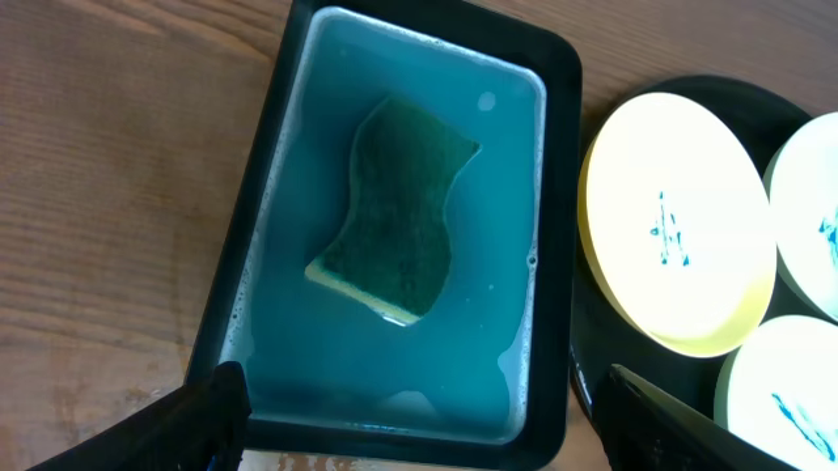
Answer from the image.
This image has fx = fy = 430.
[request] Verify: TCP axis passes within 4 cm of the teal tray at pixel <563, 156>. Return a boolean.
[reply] False
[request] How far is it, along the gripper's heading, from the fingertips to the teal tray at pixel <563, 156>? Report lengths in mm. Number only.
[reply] 206
